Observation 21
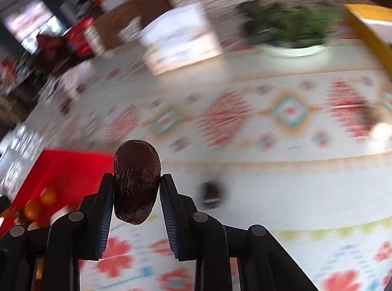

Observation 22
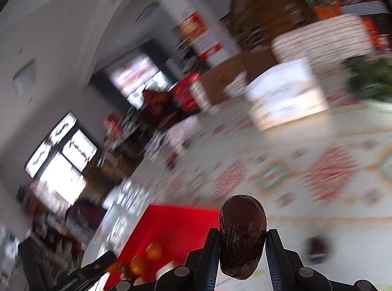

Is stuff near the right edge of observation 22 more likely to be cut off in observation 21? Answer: no
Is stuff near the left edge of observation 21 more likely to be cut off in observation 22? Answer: no
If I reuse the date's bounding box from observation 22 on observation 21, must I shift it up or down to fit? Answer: up
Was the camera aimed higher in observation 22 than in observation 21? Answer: yes
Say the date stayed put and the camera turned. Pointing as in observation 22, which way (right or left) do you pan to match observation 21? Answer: right
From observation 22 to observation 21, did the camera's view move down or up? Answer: down
